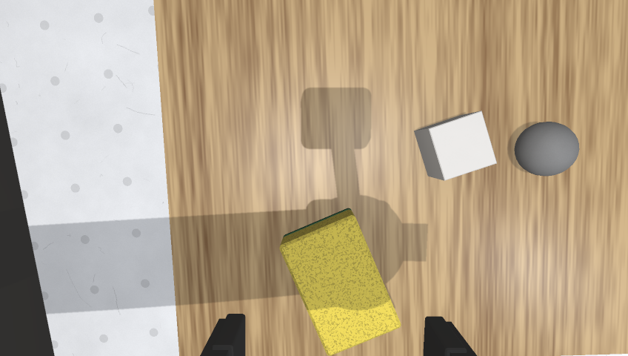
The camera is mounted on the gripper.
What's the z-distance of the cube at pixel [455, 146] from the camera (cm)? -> 24.3cm
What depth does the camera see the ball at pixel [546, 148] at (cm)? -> 24.4cm
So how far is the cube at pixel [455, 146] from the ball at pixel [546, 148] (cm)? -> 6.3cm
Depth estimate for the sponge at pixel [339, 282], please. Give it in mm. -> 258mm
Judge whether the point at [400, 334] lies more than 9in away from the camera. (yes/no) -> yes
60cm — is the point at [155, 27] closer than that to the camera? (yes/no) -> yes
